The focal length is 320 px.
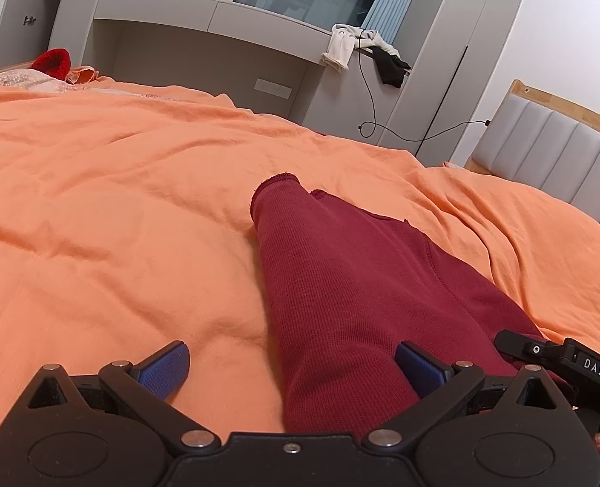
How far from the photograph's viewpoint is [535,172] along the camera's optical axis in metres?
1.03

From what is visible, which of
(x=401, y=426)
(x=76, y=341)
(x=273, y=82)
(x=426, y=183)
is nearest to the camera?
(x=401, y=426)

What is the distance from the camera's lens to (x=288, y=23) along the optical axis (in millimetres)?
1371

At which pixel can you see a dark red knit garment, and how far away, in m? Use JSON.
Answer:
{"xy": [343, 292], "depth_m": 0.153}

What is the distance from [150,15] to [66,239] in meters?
1.71

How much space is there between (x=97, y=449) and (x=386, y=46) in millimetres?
2027

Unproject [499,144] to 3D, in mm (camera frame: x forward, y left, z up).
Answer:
(1240, -926, 484)

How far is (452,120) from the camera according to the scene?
176.7 centimetres

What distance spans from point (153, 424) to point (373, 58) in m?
1.86

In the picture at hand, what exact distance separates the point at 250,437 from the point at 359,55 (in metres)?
1.83

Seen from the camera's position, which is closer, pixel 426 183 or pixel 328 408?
pixel 328 408

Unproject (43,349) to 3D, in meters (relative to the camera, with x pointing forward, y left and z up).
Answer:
(0.095, 0.107, -0.041)

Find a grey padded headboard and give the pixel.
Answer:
(565, 155)

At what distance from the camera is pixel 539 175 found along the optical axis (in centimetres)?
100.9

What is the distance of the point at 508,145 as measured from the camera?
46.68 inches

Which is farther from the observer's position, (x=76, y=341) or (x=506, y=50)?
(x=506, y=50)

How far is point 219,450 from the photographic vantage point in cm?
5.3

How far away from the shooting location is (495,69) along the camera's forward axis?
1.58 meters

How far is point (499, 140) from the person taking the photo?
1.24m

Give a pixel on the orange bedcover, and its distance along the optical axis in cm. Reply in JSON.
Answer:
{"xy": [96, 232], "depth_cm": 17.8}
